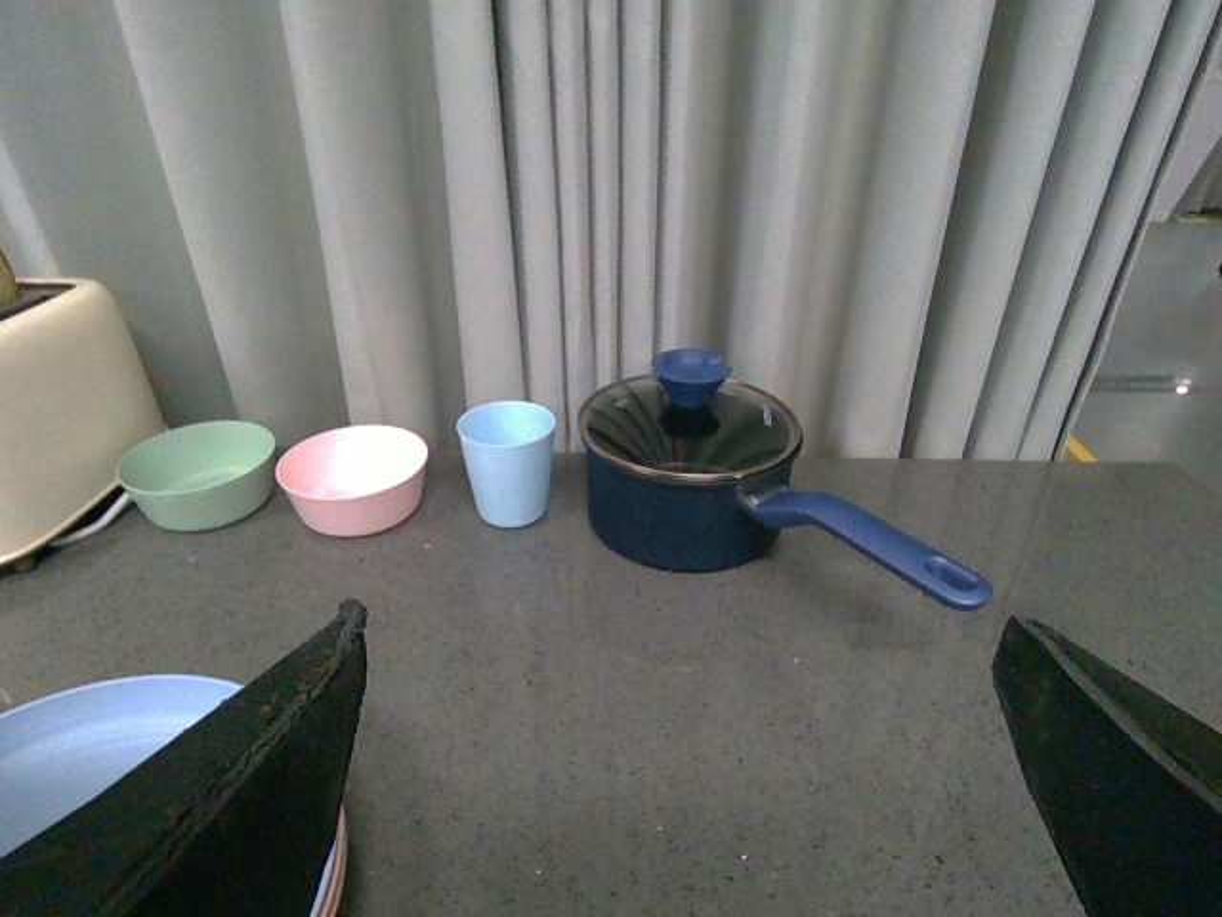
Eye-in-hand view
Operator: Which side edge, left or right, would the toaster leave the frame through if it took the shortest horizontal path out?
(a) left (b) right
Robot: a
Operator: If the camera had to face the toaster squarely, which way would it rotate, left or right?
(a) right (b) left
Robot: b
